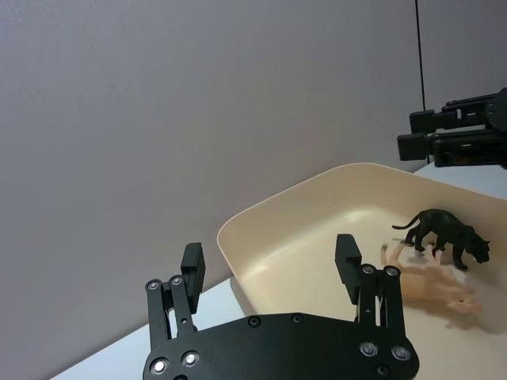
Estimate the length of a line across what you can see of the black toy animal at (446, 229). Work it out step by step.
Physical span ≈ 4.0 cm
Endpoints: (437, 249), (453, 215)
Apparent span = sqrt((453 - 437)^2 + (249 - 215)^2) = 38 px
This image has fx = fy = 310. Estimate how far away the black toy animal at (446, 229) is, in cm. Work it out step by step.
Depth = focal length * physical span / apparent span = 310 * 4.0 / 38 = 32.6 cm
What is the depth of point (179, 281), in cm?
15.6
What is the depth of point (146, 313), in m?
0.39
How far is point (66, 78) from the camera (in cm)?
29.0
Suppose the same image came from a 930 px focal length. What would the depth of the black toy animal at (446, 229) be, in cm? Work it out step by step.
Depth = focal length * physical span / apparent span = 930 * 4.0 / 38 = 97.9 cm
